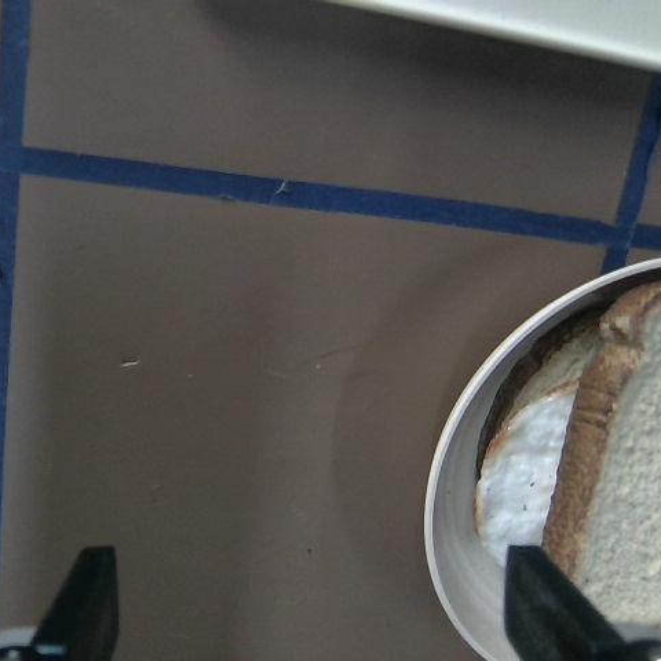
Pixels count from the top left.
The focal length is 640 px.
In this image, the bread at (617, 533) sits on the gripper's right.
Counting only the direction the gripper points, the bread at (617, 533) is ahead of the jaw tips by 0.08 metres.
